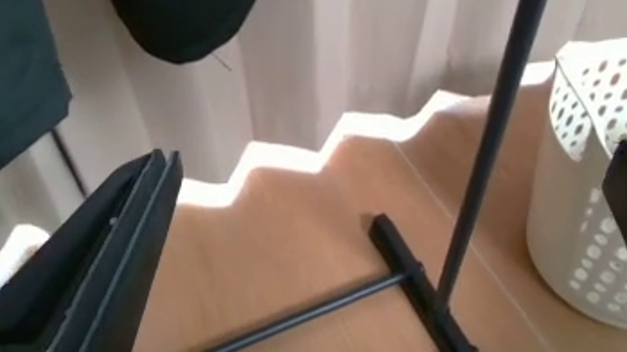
The z-distance from the camera to the spot at pixel (327, 74) is 1.038 metres.
A string stretched from the spot at pixel (507, 92) to the spot at pixel (430, 160) would measure 0.611 metres.
Comparing the spot at pixel (340, 88) and the spot at pixel (507, 92), the more distant object is the spot at pixel (340, 88).
Measured in 3D, the distance from the spot at pixel (327, 74) to the spot at pixel (261, 31) is 0.156 metres.
The camera is separated from the spot at pixel (261, 31) by 0.935 metres.
The estimated distance from the spot at pixel (273, 130) to the spot at pixel (284, 203) is 0.136 metres.
The camera sees the spot at pixel (284, 203) at a depth of 1.086 metres.
